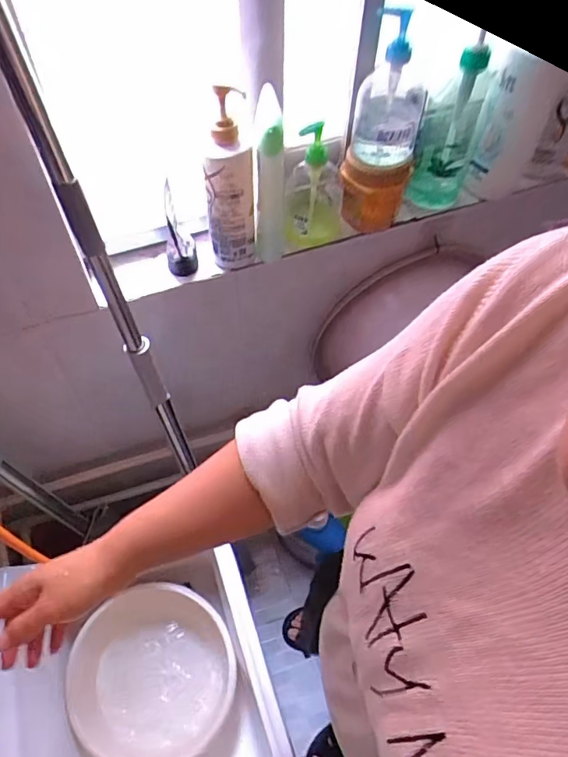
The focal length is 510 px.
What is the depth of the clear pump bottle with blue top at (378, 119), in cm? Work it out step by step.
Edge pixels: (410, 7), (358, 233)
True span: about 30.7 cm
Apparent span = sqrt((410 - 358)^2 + (233 - 7)^2) = 232 px
Depth = focal length * true span / apparent span = 510 * 30.7 / 232 = 67.5 cm
